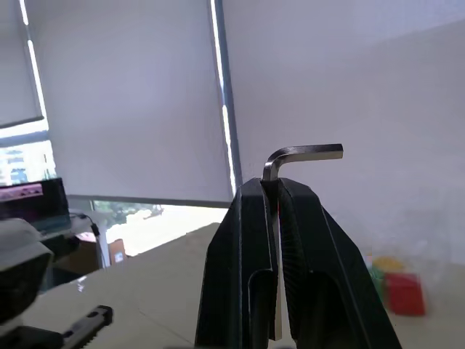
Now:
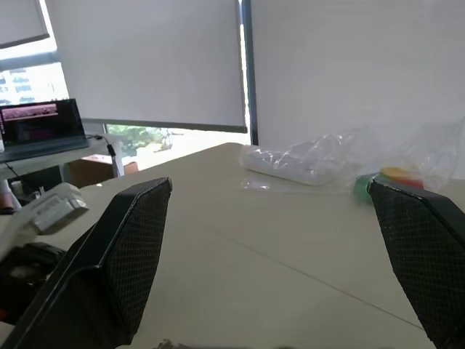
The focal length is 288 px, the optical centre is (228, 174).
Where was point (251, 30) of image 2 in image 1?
[234, 113]
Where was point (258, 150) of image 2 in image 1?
hidden
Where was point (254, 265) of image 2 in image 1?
out of view
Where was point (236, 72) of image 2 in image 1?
[221, 150]
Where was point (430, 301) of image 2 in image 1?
on the gripper
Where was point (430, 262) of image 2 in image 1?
on the gripper
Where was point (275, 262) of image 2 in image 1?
out of view
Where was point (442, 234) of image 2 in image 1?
on the gripper
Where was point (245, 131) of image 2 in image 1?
hidden
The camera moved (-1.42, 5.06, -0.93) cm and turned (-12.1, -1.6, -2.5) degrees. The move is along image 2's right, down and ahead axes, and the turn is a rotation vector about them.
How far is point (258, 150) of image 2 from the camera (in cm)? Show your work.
In image 1: hidden, so can't triangulate
Estimated depth ~ 61.4 cm
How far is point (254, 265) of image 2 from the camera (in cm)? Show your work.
In image 1: out of view, so can't triangulate
Estimated depth ~ 33.5 cm
